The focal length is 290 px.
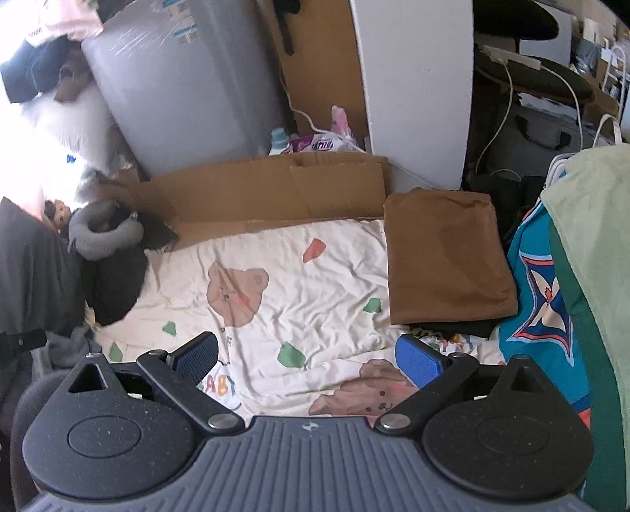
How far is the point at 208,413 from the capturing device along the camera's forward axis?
6.1 centimetres

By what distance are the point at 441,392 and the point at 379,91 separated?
64.0cm

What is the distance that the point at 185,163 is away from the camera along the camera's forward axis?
2.759ft

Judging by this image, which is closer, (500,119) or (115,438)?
(115,438)

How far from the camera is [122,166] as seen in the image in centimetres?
80.2

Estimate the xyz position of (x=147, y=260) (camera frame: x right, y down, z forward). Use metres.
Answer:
(-0.534, -0.016, 0.839)

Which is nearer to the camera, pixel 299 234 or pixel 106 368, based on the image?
pixel 106 368

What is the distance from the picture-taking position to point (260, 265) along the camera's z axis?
2.623ft

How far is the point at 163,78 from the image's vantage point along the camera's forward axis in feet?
1.987

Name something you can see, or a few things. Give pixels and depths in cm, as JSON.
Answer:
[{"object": "black garment", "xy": [114, 284], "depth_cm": 77.0}, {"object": "grey appliance", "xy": [185, 87], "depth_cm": 63.0}, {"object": "folded brown garment", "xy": [445, 256], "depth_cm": 56.7}, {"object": "flattened cardboard wall", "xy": [268, 189], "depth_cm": 82.0}, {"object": "cream sheet", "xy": [299, 292], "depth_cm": 72.7}]

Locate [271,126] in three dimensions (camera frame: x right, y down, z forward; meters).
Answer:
(-0.135, -0.442, 0.857)

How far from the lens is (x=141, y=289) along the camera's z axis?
80.7cm

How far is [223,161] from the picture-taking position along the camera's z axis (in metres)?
0.820

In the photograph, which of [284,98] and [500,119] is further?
[284,98]

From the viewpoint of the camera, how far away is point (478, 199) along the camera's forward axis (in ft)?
2.023

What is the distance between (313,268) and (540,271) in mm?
532

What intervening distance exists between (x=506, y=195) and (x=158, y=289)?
1025 mm

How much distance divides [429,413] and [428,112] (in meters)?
0.674
